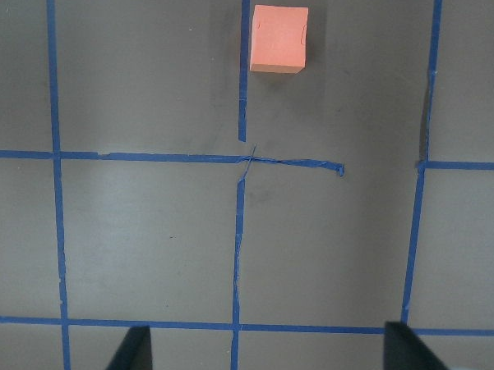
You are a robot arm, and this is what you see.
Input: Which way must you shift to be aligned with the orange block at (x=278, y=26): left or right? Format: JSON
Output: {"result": "right"}
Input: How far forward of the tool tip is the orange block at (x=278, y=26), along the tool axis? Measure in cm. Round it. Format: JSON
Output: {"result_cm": 28}
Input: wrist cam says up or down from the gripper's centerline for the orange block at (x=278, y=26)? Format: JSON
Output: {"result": "up"}
